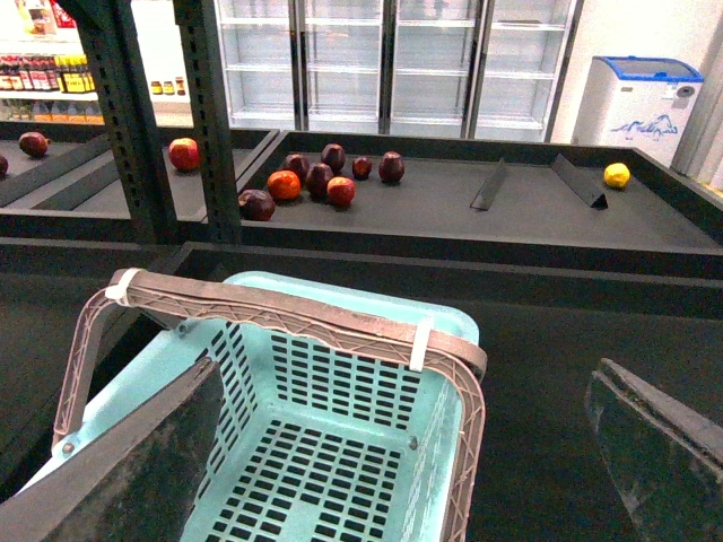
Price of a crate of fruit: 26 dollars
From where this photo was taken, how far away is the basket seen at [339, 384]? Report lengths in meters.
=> 0.558 m.
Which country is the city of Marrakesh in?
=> Marrakesh is in Morocco.
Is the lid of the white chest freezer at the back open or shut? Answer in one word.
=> Shut
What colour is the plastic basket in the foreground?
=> The basket is a light teal green.
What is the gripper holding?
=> Nothing
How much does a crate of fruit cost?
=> 26 dollars
